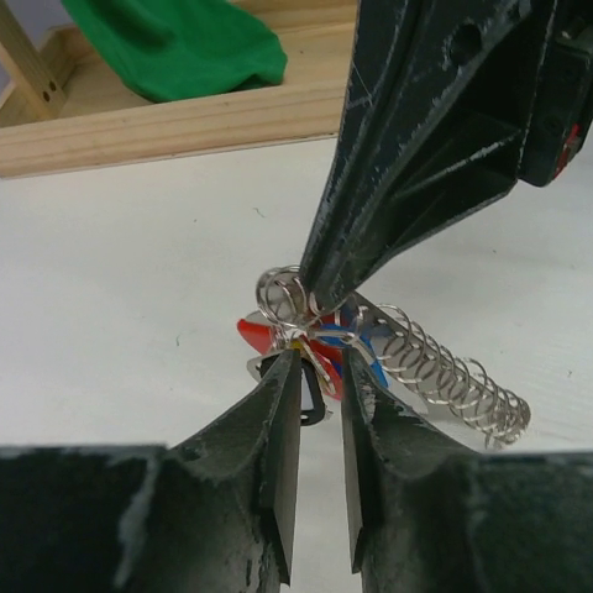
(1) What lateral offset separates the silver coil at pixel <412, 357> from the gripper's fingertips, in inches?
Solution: Approximately 1.3 inches to the right.
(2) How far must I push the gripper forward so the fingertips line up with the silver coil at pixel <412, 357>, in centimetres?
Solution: Still 1.6 centimetres.
